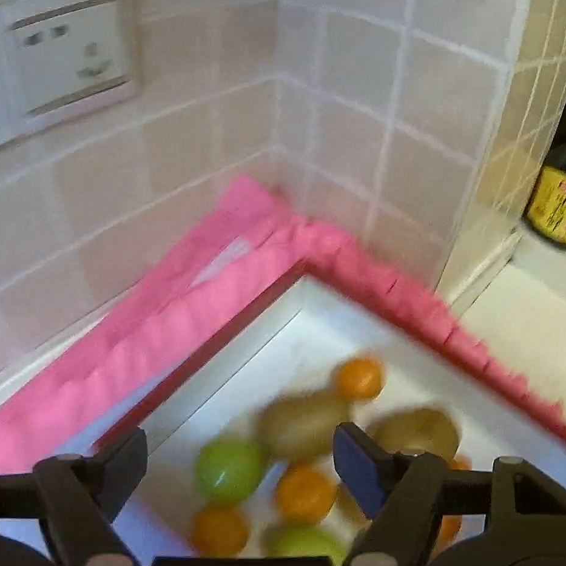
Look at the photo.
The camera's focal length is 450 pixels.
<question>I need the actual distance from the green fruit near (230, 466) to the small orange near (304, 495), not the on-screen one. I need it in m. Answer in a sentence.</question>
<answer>The green fruit near (230, 466) and the small orange near (304, 495) sit about 0.051 m from each other.</answer>
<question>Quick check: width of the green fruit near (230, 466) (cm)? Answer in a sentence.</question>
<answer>The real-world width of the green fruit near (230, 466) is close to 4.4 cm.</answer>
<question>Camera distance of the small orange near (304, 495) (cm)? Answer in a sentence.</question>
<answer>The estimated depth of the small orange near (304, 495) from the camera is 26.7 cm.</answer>
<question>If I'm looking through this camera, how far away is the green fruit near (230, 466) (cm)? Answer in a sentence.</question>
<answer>Seen from the camera, the green fruit near (230, 466) lies at a depth of 27.1 cm.</answer>
